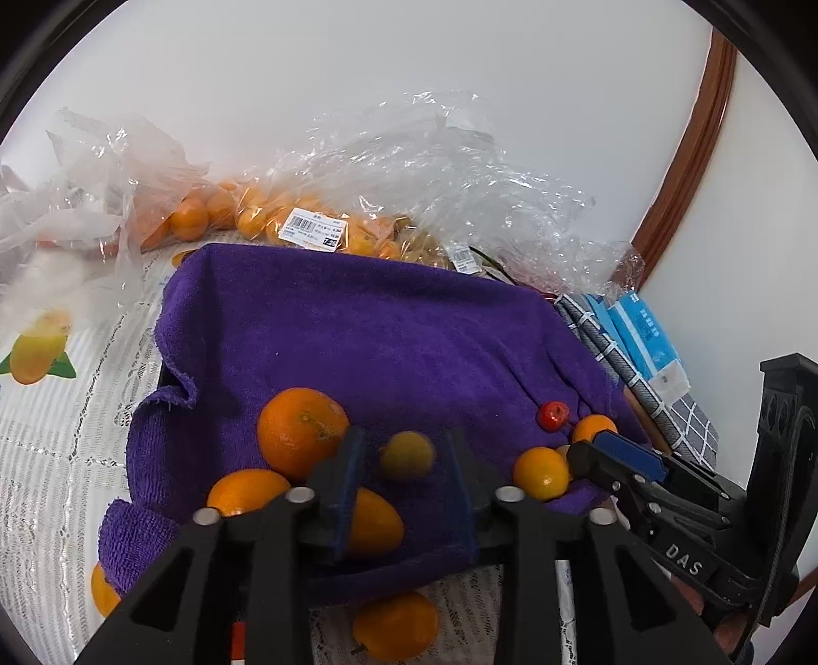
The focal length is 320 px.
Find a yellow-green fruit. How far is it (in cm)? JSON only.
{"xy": [407, 458], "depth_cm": 14.0}
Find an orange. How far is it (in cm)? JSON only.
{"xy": [302, 425], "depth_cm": 11.8}
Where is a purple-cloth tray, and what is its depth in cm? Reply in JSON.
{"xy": [413, 347], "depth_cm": 22.7}
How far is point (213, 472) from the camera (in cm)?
11.1
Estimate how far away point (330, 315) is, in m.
0.219
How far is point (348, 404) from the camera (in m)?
0.170
